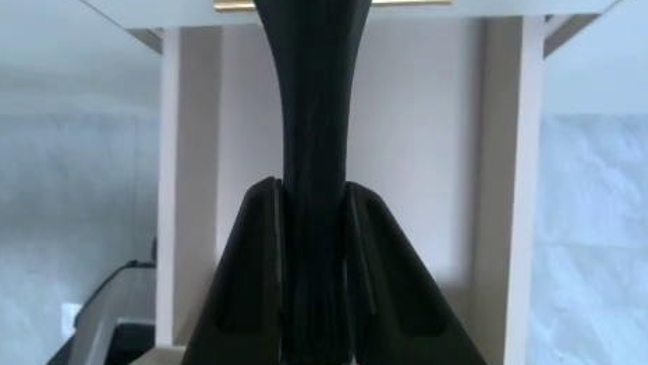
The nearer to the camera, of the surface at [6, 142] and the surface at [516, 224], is the surface at [516, 224].
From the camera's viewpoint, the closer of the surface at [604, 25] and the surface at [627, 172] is the surface at [604, 25].
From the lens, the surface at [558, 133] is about 94.3 centimetres away.
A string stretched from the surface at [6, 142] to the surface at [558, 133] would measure 124.3 centimetres.
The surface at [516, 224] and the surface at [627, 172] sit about 62.9 centimetres from each other.
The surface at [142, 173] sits 103.9 centimetres from the camera.
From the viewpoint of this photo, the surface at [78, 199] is 104.6 centimetres away.
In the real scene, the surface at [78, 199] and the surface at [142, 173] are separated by 17.9 centimetres, point to point.
